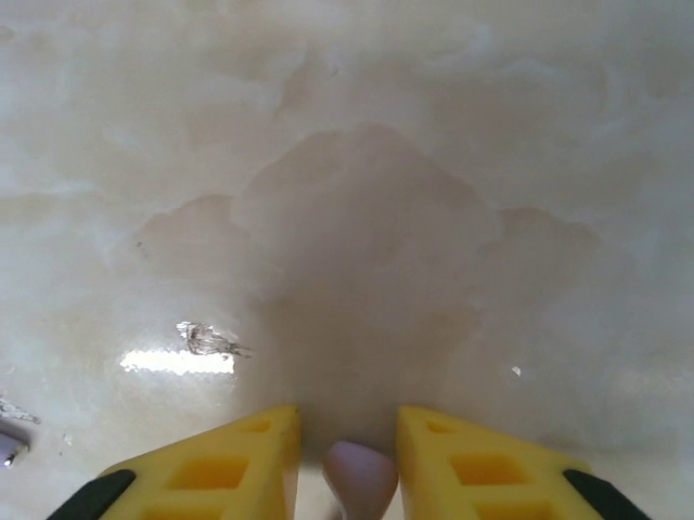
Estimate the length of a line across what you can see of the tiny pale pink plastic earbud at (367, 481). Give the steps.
Actual span ≈ 1.5 cm
Edge pixels: (328, 481), (397, 481)
Span in the image = 397 - 328 = 69 px
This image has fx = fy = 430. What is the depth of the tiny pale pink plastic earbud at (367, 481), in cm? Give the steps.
Distance = focal length × actual span / span in the image = 430 × 1.5 / 69 = 9.3 cm
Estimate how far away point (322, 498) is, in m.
0.10
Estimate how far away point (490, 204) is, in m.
0.08
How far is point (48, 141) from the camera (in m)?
0.08
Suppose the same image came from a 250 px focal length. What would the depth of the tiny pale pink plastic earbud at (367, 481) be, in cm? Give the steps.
Distance = focal length × actual span / span in the image = 250 × 1.5 / 69 = 5.4 cm
